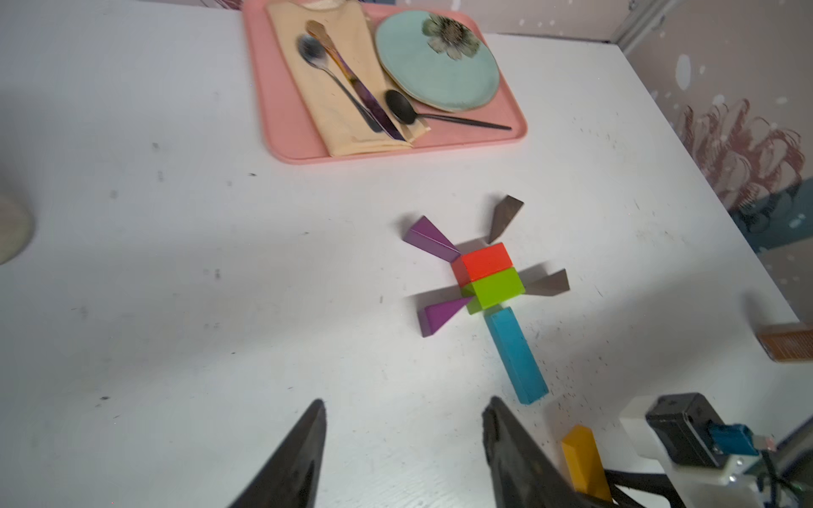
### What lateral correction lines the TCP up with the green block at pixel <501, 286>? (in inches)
4.2in right

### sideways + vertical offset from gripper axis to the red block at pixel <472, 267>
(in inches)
2.9in right, 2.8in down

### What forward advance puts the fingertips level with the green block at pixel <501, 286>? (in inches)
7.9in

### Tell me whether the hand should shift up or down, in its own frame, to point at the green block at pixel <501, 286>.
down

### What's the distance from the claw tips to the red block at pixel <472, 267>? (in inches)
9.1in

